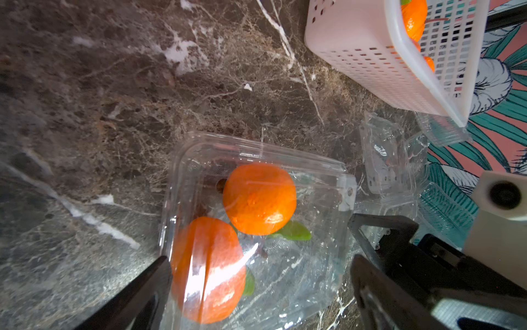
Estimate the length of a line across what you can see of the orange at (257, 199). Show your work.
True size ≈ 6.1 cm
Edge pixels: (223, 199), (296, 199)
Apparent size = 296 − 223 = 73 px
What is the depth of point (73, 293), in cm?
12.2
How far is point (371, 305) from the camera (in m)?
0.081
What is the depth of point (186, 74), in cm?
14.7
